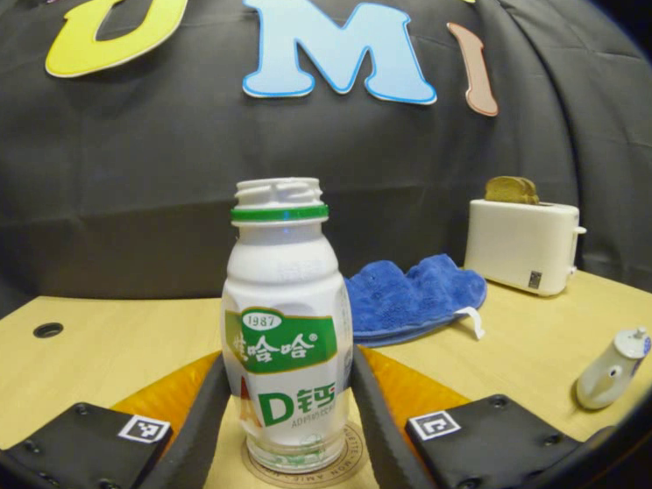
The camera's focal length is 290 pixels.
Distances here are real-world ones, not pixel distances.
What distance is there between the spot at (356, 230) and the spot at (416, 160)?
19.0cm
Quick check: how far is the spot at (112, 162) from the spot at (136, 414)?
45.5cm
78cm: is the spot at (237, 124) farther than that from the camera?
no
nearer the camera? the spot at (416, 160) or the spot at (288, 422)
the spot at (288, 422)
